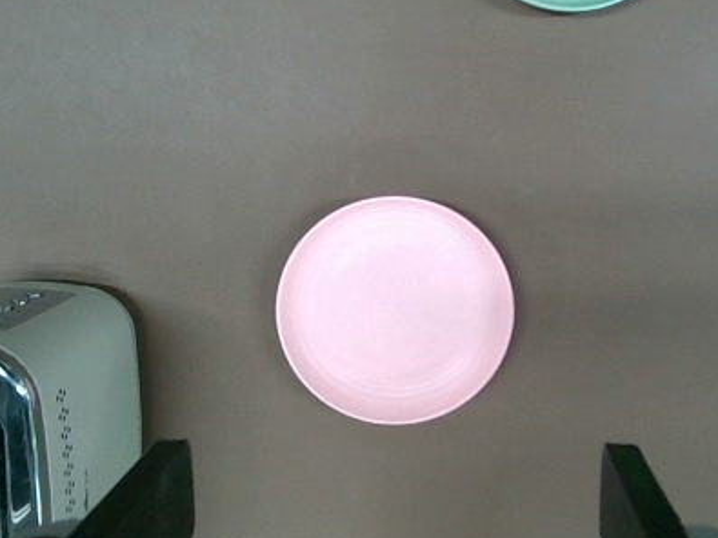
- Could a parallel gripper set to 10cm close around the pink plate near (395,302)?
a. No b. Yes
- a. No
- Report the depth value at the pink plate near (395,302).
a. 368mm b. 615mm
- b. 615mm
